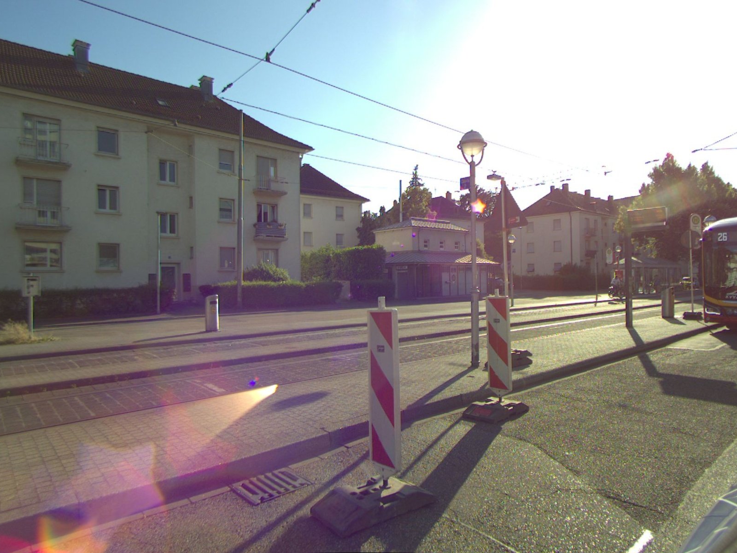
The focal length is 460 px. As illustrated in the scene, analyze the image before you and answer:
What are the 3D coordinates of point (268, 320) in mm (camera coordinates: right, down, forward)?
(-3759, 1613, 17266)

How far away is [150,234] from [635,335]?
938 inches

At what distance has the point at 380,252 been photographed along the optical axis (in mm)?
31542

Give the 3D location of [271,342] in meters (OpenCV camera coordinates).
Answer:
(-2.46, 1.61, 11.53)

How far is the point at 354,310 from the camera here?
21957 millimetres

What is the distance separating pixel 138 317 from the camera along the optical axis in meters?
19.1

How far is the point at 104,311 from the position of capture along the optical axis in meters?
19.9

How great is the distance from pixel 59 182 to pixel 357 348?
20136 mm

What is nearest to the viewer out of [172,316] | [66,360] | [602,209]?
[66,360]

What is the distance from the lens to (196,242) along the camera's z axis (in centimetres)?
2656

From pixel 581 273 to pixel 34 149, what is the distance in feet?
169

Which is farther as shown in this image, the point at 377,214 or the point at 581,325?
the point at 377,214

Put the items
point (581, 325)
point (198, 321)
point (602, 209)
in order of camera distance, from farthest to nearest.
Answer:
point (602, 209) → point (198, 321) → point (581, 325)

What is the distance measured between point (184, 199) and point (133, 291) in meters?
7.89

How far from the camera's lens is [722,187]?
186 feet

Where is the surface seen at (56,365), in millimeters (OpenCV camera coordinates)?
(-6002, 1641, 8792)

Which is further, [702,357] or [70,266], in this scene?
[70,266]

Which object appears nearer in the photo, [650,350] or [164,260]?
[650,350]

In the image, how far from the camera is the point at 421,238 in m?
36.0

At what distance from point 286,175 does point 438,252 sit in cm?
1335

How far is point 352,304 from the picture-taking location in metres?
26.5

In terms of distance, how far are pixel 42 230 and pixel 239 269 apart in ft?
30.3

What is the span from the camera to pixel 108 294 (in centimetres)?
1985
